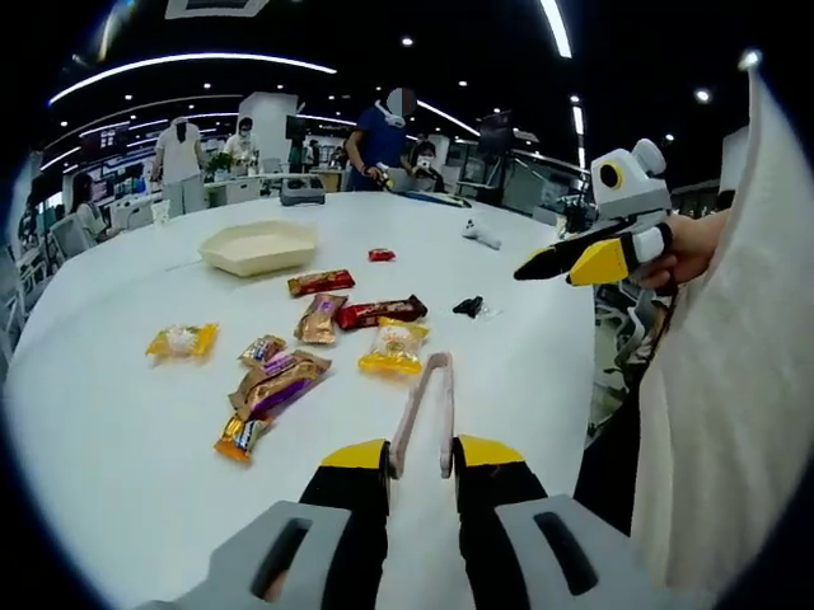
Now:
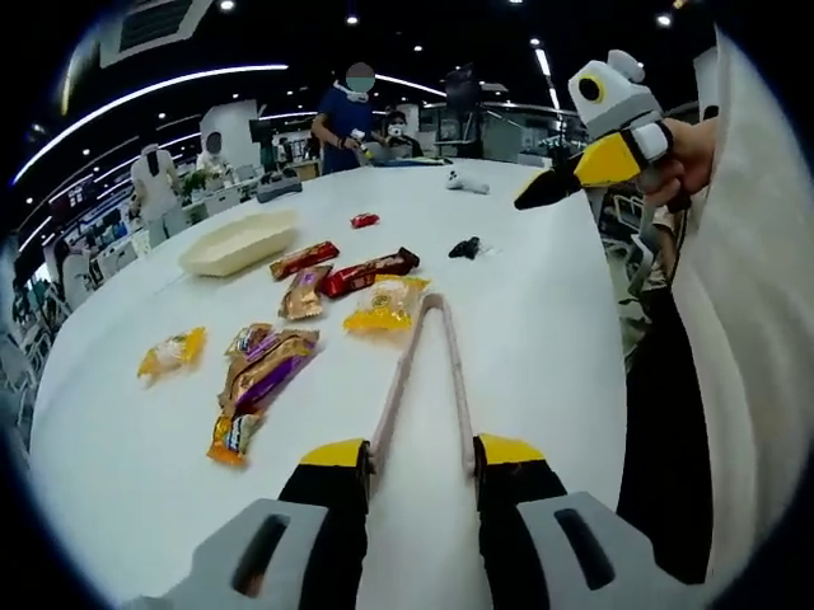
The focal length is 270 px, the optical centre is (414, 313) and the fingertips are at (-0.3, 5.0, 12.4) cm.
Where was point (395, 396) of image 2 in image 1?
[407, 424]
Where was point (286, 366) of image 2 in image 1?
[298, 385]
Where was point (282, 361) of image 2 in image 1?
[296, 381]
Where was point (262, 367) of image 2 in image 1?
[278, 382]
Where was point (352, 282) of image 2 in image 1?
[364, 319]
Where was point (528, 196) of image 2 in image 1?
[527, 269]
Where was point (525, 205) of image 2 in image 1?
[524, 277]
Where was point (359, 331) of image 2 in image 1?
[370, 368]
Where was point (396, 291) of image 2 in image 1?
[406, 339]
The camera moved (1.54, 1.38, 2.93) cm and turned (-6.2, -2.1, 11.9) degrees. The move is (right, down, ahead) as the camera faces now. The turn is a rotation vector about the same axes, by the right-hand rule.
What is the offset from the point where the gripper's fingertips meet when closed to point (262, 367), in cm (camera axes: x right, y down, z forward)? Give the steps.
Match in image 1: (278, 382)
Lens distortion: too large to triangulate
Estimated depth ≈ 14.2 cm
Right of the camera ≈ -9.2 cm
Down from the camera ≈ 3.3 cm
From the fingertips = (right, down, depth) - fingertips = (-9.2, 3.3, 14.2) - (-0.3, 5.0, 12.4) = (-8.9, -1.7, 1.8) cm
Between the fingers? no
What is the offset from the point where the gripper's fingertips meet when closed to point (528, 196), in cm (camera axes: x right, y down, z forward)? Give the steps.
Match in image 1: (527, 269)
Lens distortion: too large to triangulate
Estimated depth ≈ 17.4 cm
Right of the camera ≈ 8.4 cm
Down from the camera ≈ -8.7 cm
From the fingertips = (right, down, depth) - fingertips = (8.4, -8.7, 17.4) - (-0.3, 5.0, 12.4) = (8.7, -13.7, 5.0) cm
Between the fingers? no
